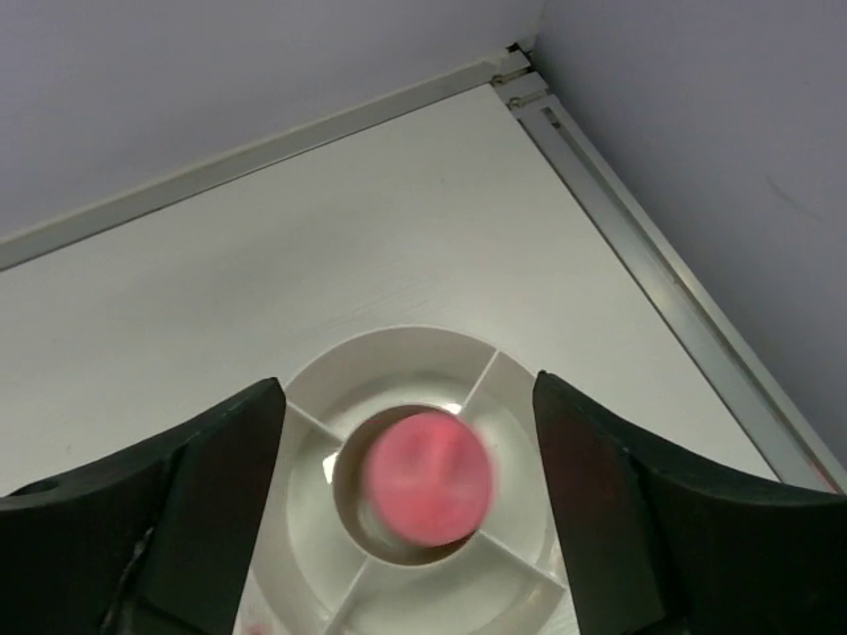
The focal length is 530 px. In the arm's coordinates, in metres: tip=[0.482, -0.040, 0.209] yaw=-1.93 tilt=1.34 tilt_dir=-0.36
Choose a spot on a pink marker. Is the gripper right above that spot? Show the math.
Pink marker: at (429, 476)
Spot straight below the gripper: (411, 412)
Offset right in the picture: about 0.006 m
Offset up in the picture: about -0.020 m
Picture right, in the arm's axes = (cos(yaw), sin(yaw)) = (cos(-1.93), sin(-1.93)) = (-0.352, -0.936)
Picture up, in the arm's axes = (-sin(yaw), cos(yaw)) = (0.936, -0.352)
Move = offset right * picture right + offset up * picture up = 0.006 * (-0.352, -0.936) + (-0.020) * (0.936, -0.352) = (-0.021, 0.001) m
Target = tip + move = (0.482, -0.040) + (-0.021, 0.001) = (0.461, -0.039) m
Distance to move = sqrt((-0.021)^2 + 0.001^2) = 0.021 m
Lined up (within 0.02 m)? 0.021 >= 0.02, so no
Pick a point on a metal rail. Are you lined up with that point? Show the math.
Metal rail: at (663, 285)
Spot straight below the gripper: (411, 412)
Offset right in the picture: about 0.175 m
Offset up in the picture: about 0.143 m
Picture right, in the arm's axes = (cos(yaw), sin(yaw)) = (cos(-1.93), sin(-1.93)) = (-0.352, -0.936)
Picture up, in the arm's axes = (-sin(yaw), cos(yaw)) = (0.936, -0.352)
Move = offset right * picture right + offset up * picture up = 0.175 * (-0.352, -0.936) + 0.143 * (0.936, -0.352) = (0.072, -0.214) m
Target = tip + move = (0.482, -0.040) + (0.072, -0.214) = (0.554, -0.254) m
Distance to move = sqrt(0.072^2 + (-0.214)^2) = 0.226 m
Lined up (within 0.02 m)? 0.226 >= 0.02, so no
